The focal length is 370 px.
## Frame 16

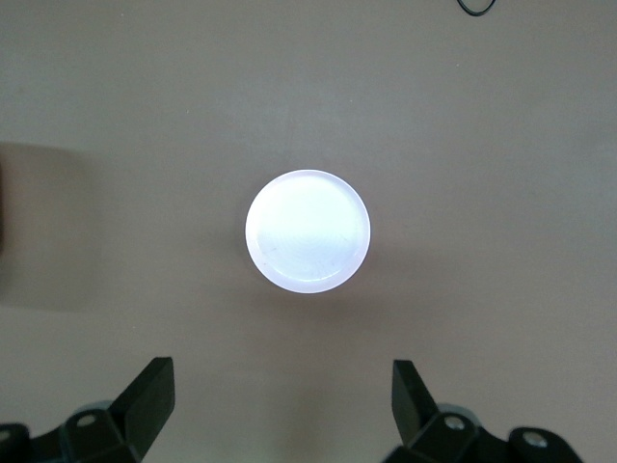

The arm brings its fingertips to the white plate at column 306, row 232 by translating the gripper 7mm to the right, 14mm up and 402mm forward.
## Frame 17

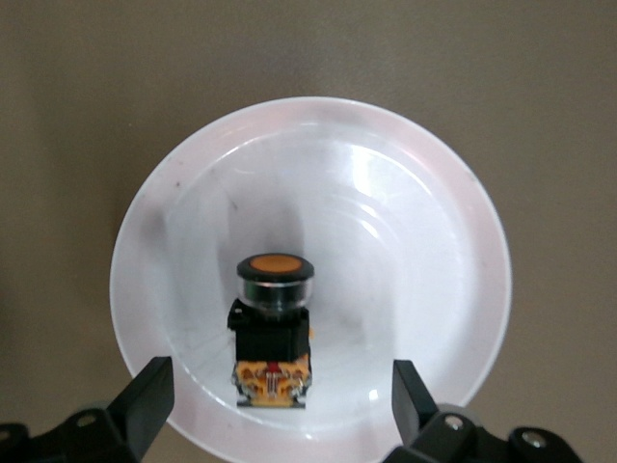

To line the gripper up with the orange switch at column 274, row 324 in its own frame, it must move 21mm up.
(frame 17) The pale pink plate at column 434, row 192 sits 103mm from the gripper's fingertips.
